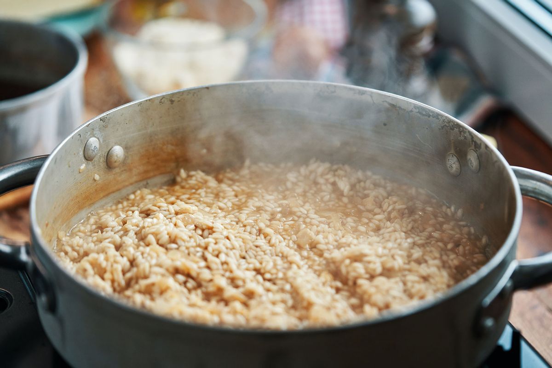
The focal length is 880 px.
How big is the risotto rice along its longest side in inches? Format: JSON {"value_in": 10.1}
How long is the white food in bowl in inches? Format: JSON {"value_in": 5.0}
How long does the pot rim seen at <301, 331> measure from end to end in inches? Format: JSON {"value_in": 9.0}
